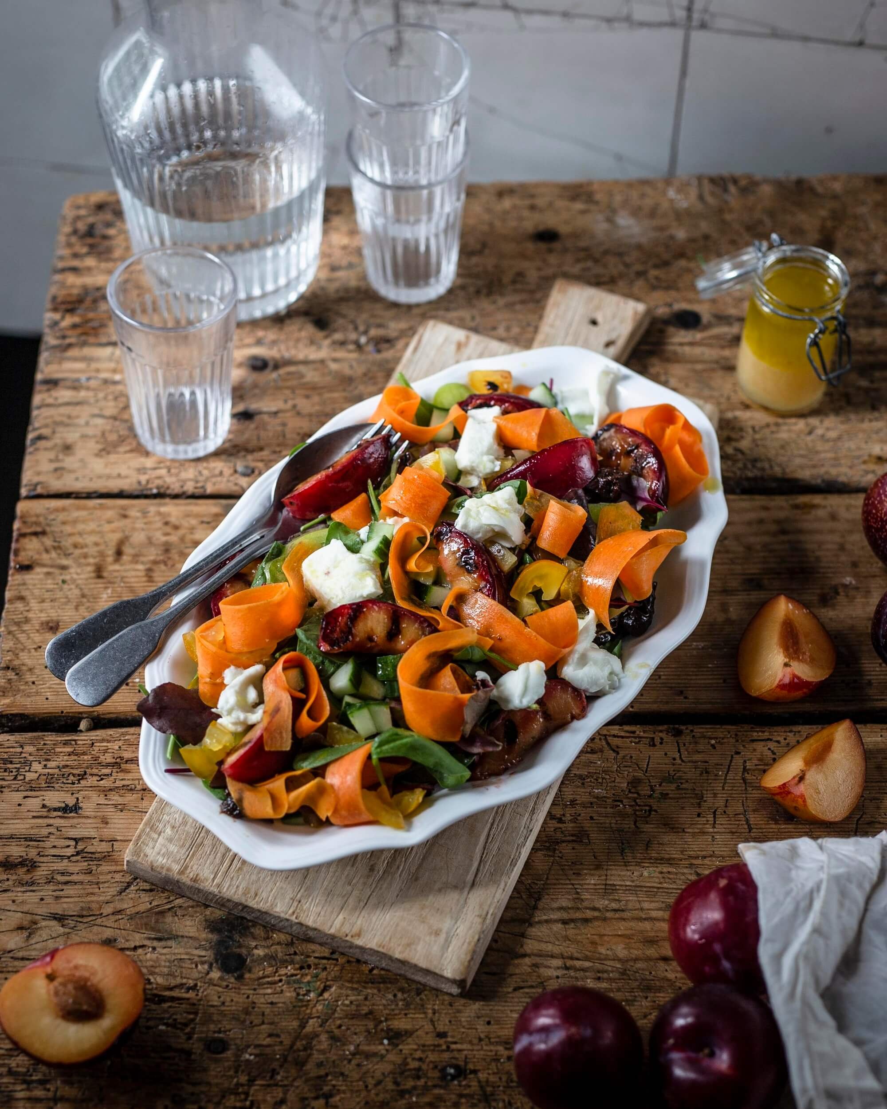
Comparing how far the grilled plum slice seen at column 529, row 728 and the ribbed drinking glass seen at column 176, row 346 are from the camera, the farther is the ribbed drinking glass.
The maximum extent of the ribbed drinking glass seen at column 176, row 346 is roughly 113mm.
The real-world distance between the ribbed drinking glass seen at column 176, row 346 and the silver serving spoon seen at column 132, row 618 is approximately 170mm.
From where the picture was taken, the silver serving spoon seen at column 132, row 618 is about 768mm away.
